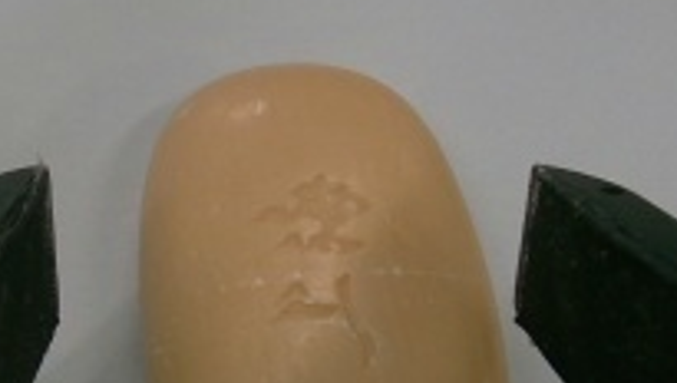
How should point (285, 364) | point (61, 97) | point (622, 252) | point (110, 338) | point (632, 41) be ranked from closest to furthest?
point (622, 252) → point (285, 364) → point (110, 338) → point (61, 97) → point (632, 41)

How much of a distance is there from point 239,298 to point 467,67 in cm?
8.4

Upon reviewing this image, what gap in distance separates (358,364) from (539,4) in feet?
0.359

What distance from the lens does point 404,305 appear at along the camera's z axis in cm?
11.3

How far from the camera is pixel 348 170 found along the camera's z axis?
0.123 m

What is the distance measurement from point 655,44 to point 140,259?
129mm

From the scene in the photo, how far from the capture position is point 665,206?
159 mm

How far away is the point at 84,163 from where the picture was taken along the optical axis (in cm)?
14.2

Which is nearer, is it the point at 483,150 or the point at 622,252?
the point at 622,252

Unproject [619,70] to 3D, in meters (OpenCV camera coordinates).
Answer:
(0.062, -0.027, 0.174)

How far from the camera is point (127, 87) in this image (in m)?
0.152

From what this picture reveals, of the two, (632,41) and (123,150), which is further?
(632,41)

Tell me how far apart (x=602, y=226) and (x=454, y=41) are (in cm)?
9.2

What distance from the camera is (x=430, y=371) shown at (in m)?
0.110

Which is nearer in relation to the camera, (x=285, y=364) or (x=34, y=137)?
(x=285, y=364)

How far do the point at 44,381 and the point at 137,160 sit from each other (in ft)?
0.156

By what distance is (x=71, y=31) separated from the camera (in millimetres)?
156

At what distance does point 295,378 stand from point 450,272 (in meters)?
0.031

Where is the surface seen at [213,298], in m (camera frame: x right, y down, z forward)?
(-0.020, 0.017, 0.111)

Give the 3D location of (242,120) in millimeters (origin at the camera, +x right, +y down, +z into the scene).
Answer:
(-17, -13, 128)

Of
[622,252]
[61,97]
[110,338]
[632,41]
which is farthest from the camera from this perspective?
[632,41]

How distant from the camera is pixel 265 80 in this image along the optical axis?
134 mm

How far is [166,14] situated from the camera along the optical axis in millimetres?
162
